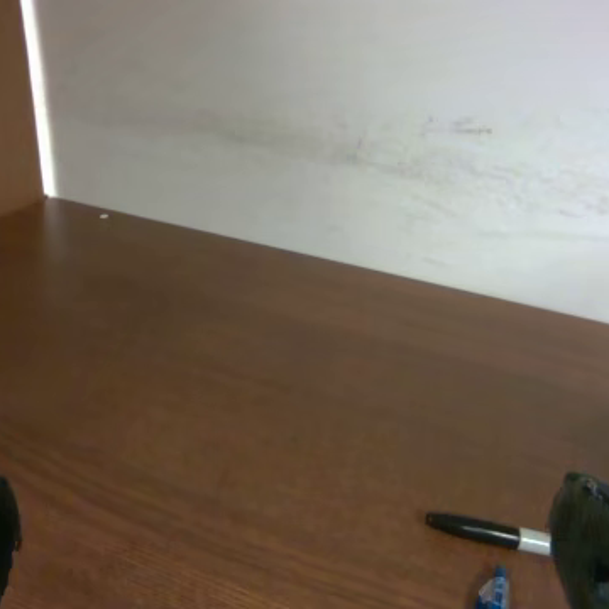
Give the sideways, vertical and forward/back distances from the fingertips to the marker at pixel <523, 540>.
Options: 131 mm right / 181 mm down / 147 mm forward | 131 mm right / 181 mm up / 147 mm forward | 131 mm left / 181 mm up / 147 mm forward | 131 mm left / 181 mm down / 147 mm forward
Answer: 131 mm right / 181 mm down / 147 mm forward
